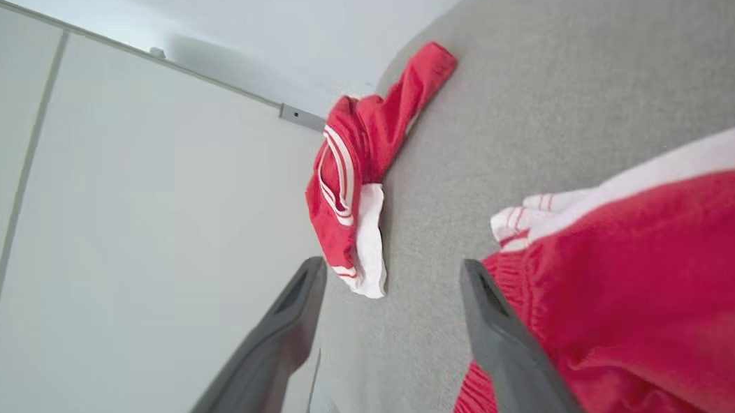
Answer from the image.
**Which has the lower depth value, the surface at x=339, y=166 or the surface at x=476, y=44?**
The surface at x=476, y=44

**how far is the surface at x=476, y=44 from the surface at x=169, y=2 in real life
Report lengths in m. No need to be exact.**
Approx. 0.71 m

**Compute the depth of the surface at x=169, y=2 in camera coordinates. Report lengths in m. No need to be exact.**
Approx. 0.72 m

**Please compute the straight-line distance between the surface at x=339, y=166 and the surface at x=409, y=23. Report lengths in m. No need to be exact.**
Approx. 0.46 m

**Guess how far the surface at x=227, y=241 is from the lens. Report lengths in m. No need to be exact.**
Approx. 0.86 m

**How far away from the viewer does the surface at x=409, y=23 sit in m? No need to be exact.**
Approx. 0.65 m

